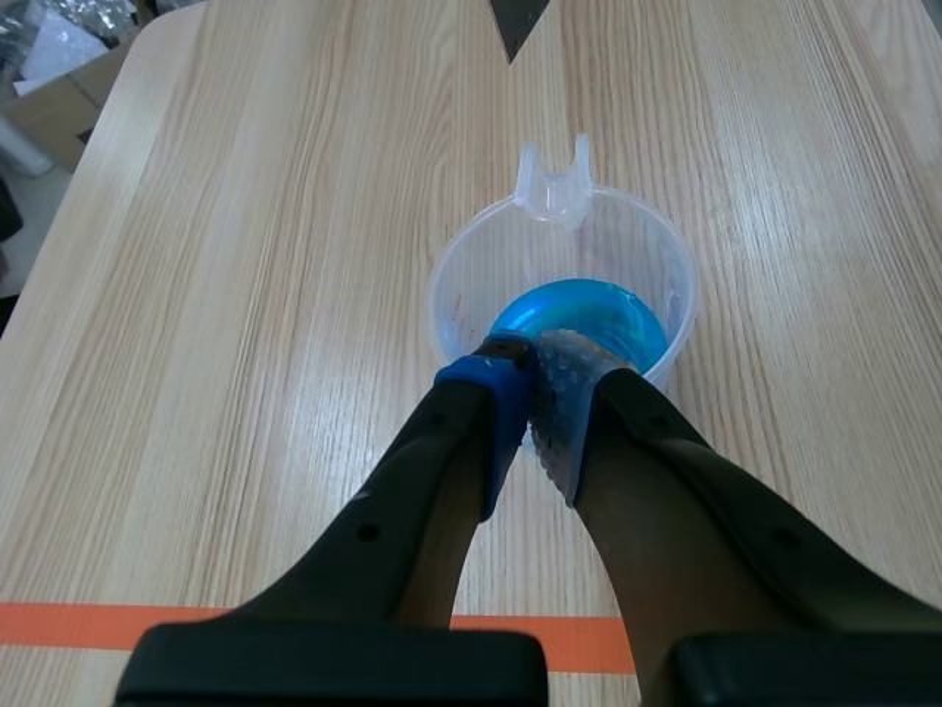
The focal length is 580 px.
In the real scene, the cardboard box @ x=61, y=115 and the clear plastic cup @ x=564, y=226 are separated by 175 cm, point to point.
